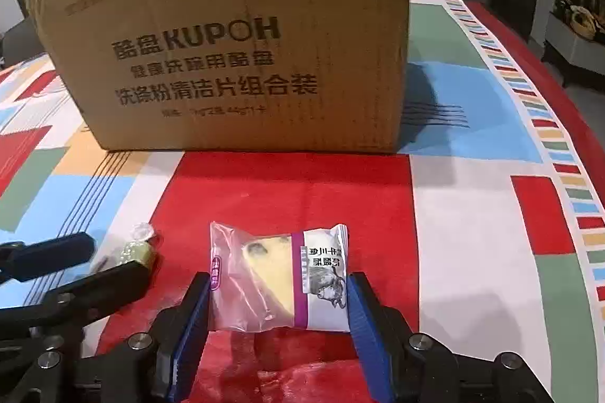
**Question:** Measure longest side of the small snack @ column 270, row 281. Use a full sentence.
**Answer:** End to end, the small snack @ column 270, row 281 spans about 0.050 metres.

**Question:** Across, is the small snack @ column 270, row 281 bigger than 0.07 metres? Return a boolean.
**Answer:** False

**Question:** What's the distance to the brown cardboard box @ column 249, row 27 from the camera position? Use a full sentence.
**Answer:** Measured from the camera, the brown cardboard box @ column 249, row 27 is 0.146 metres away.

